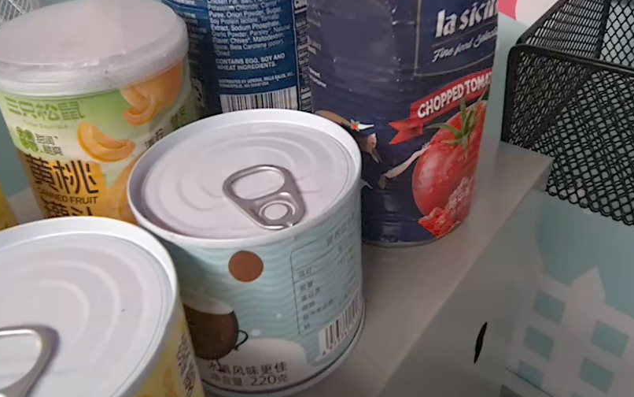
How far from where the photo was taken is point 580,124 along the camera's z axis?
0.26 m

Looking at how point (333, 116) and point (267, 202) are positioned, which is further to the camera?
point (333, 116)

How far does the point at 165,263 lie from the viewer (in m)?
0.14

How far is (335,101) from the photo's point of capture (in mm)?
205

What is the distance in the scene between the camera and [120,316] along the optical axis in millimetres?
128

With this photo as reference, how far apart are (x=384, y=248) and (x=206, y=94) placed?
0.11 m

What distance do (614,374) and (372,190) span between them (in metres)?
0.45

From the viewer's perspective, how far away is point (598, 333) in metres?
0.52

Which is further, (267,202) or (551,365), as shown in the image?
(551,365)

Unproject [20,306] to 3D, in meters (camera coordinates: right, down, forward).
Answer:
(-0.072, 0.024, 0.132)

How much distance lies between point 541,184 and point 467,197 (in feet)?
0.22

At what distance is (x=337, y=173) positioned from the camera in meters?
0.17

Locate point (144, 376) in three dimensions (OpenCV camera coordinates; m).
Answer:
(-0.037, 0.036, 0.117)

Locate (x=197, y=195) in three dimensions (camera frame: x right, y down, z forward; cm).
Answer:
(-3.7, -0.1, 16.6)

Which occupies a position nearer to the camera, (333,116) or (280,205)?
(280,205)

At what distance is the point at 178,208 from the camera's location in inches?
6.35

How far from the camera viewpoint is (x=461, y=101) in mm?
204

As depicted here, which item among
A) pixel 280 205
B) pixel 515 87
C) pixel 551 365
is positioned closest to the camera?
pixel 280 205

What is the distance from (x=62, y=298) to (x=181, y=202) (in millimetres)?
43

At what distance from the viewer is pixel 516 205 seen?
251mm

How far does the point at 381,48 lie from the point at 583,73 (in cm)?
12.2

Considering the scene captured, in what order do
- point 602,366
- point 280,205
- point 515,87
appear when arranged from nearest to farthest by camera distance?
point 280,205 < point 515,87 < point 602,366

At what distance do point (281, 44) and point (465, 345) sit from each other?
157 mm
